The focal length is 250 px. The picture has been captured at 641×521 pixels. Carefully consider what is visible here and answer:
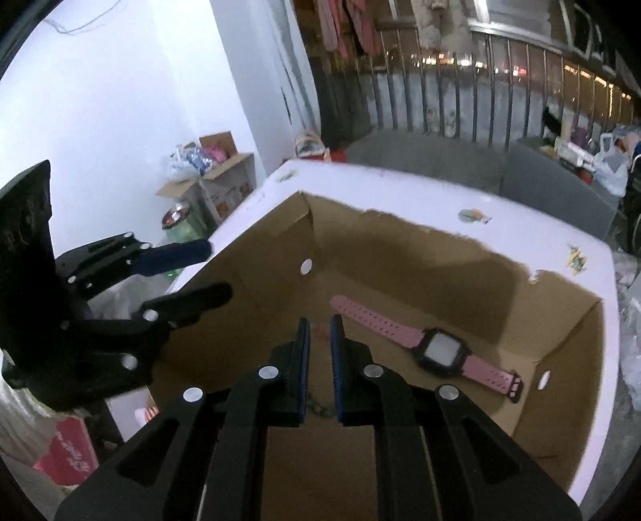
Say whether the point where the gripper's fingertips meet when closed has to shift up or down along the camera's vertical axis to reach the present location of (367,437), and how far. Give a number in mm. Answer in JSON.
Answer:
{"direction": "down", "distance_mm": 111}

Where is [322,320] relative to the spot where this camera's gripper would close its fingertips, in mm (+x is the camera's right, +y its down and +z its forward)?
(5, 24, 134)

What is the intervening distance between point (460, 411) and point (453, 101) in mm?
2240

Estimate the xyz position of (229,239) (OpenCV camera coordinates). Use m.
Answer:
(-0.154, -0.046, 0.412)

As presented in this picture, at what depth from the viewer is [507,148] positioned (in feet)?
4.589

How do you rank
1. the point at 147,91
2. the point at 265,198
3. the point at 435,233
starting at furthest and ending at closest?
the point at 147,91
the point at 265,198
the point at 435,233

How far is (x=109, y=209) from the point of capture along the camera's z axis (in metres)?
0.995

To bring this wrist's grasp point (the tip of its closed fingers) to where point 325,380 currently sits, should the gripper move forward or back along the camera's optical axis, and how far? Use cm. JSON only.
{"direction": "forward", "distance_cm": 8.7}

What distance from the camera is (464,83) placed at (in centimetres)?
127.2

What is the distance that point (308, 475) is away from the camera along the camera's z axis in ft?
0.504

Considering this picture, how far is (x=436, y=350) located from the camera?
0.195 m

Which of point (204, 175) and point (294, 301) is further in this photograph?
point (204, 175)

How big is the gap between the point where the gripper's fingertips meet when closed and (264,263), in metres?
0.123

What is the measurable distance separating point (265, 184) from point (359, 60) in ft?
6.558

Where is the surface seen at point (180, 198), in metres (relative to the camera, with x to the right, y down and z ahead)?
(-0.728, -0.355, 1.129)

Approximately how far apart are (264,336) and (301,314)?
49 millimetres

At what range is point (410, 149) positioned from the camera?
5.403 feet

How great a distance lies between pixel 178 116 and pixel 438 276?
1622mm

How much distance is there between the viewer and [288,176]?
0.533 metres

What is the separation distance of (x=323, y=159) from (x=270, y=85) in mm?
503

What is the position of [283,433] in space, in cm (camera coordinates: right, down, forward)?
(-3.1, 15.4, 18.6)

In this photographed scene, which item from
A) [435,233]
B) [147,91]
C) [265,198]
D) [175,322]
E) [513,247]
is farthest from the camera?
[147,91]

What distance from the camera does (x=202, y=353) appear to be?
0.670ft

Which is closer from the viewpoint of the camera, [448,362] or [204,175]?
[448,362]

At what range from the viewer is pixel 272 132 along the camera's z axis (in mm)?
1151

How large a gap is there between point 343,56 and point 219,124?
3.016ft

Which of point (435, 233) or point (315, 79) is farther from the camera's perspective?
point (315, 79)
